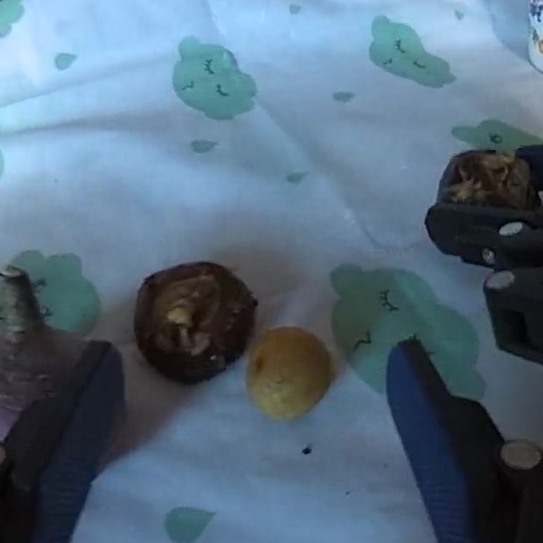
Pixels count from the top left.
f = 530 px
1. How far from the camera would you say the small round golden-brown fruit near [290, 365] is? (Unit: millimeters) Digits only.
142
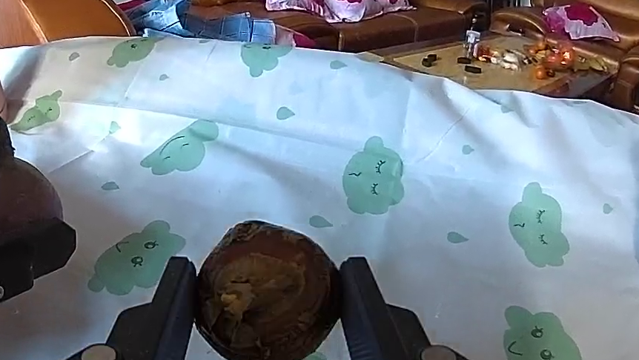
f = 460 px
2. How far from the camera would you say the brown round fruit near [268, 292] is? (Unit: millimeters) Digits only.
106
